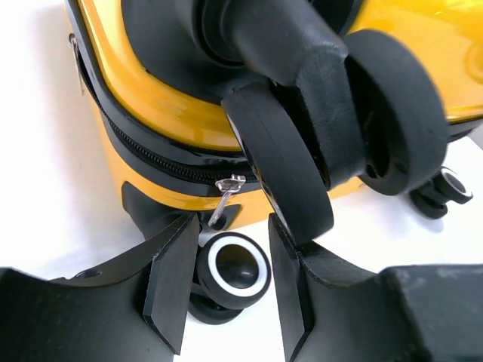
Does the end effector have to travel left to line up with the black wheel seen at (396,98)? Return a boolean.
False
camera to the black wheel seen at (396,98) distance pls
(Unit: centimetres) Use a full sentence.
In this image, the depth of the black wheel seen at (396,98) is roughly 8.4 cm.
